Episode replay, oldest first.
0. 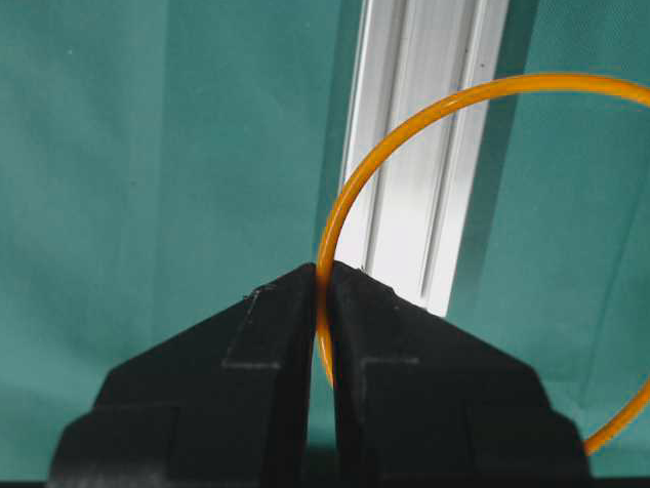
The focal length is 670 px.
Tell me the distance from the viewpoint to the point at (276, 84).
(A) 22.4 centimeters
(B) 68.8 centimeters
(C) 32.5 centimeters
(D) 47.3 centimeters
(C) 32.5 centimeters
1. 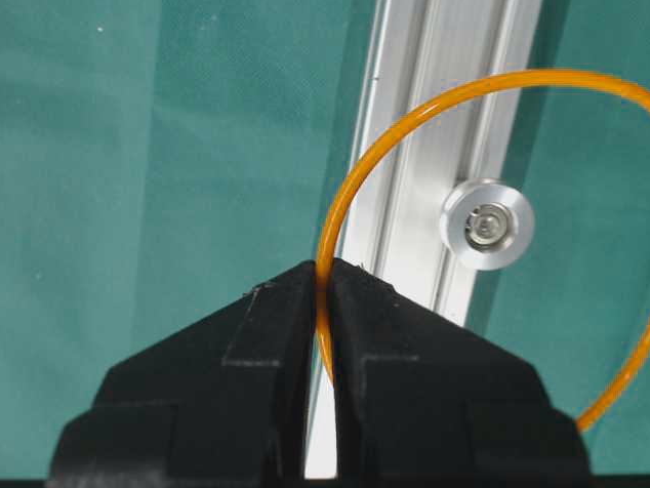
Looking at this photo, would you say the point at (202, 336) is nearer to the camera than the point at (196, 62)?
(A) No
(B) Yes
(B) Yes
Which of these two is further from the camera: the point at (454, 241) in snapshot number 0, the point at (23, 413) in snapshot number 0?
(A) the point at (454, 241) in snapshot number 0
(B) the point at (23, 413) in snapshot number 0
(B) the point at (23, 413) in snapshot number 0
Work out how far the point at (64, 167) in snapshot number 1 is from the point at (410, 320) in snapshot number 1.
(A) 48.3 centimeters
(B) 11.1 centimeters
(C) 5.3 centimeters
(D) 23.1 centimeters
(D) 23.1 centimeters
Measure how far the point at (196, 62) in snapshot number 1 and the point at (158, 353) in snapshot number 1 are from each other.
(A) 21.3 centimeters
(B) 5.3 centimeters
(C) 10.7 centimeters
(A) 21.3 centimeters
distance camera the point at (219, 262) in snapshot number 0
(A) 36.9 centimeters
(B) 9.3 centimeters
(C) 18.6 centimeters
(A) 36.9 centimeters
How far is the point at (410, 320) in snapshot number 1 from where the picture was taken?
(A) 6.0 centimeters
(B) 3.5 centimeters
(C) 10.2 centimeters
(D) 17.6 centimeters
(C) 10.2 centimeters
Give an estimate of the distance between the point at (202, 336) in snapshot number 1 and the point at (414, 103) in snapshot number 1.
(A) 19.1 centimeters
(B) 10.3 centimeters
(A) 19.1 centimeters
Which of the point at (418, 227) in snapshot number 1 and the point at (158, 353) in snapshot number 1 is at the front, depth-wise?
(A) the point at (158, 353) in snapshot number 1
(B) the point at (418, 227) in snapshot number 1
(A) the point at (158, 353) in snapshot number 1
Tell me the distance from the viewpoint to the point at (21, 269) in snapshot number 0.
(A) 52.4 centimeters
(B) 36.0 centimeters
(B) 36.0 centimeters
